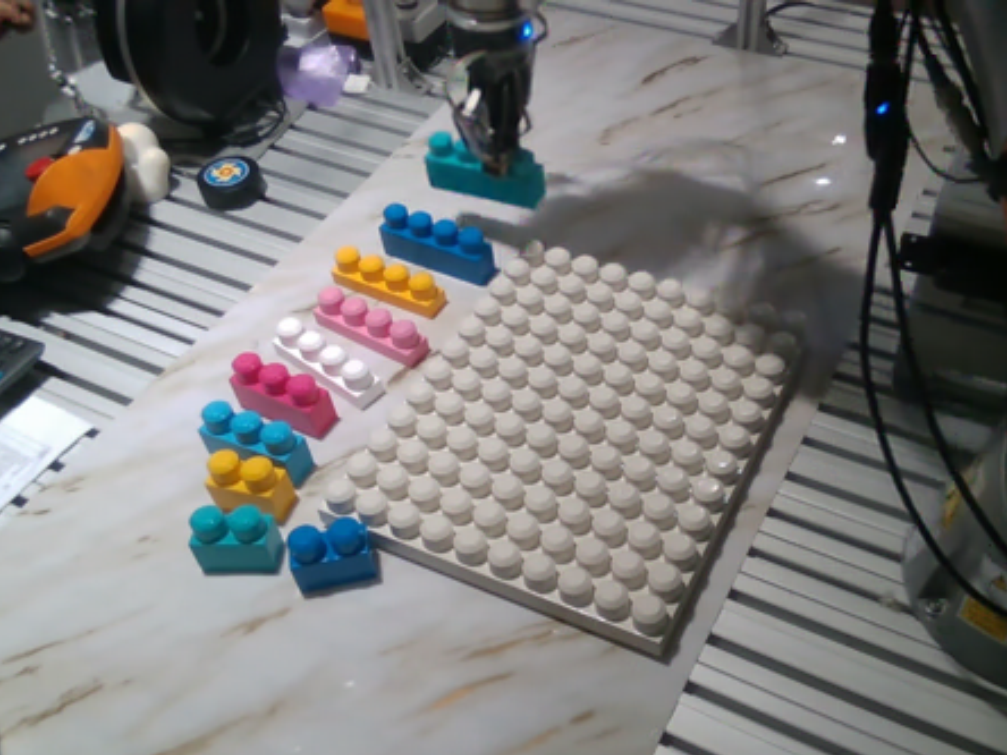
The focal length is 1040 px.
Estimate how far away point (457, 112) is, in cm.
96.8
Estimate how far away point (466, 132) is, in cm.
99.2
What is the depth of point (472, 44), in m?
0.94
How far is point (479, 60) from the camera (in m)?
0.95
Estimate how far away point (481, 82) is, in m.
0.96
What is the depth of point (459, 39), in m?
0.94
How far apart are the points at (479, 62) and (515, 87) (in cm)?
7.2
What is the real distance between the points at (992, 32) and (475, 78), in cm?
55.4
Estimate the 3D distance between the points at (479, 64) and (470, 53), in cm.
1.3
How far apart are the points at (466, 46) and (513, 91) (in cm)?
9.0
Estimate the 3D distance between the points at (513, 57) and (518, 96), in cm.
7.6
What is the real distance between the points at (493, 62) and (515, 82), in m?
0.06
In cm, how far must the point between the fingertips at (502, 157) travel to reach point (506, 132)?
2.6
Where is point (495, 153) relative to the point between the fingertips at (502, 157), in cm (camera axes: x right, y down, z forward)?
-0.4, 0.4, -3.7
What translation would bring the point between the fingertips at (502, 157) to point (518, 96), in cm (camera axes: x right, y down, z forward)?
2.0, -4.8, -5.3
